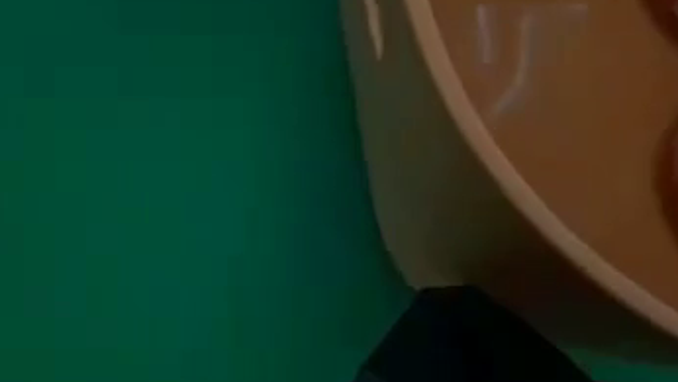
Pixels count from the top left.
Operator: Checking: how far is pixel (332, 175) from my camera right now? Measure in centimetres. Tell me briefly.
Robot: The z-distance from the camera to pixel (332, 175) is 19.3cm.
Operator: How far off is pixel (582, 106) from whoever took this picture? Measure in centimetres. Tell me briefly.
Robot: The estimated depth of pixel (582, 106) from the camera is 19.0cm.
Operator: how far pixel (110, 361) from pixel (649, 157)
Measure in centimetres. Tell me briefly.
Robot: The distance from pixel (110, 361) to pixel (649, 157) is 16.3cm.
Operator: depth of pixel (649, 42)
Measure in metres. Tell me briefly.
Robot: In this image, the depth of pixel (649, 42) is roughly 0.195m.
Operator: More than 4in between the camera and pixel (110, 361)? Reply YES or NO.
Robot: YES
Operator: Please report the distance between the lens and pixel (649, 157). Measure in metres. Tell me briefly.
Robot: The estimated depth of pixel (649, 157) from the camera is 0.187m.
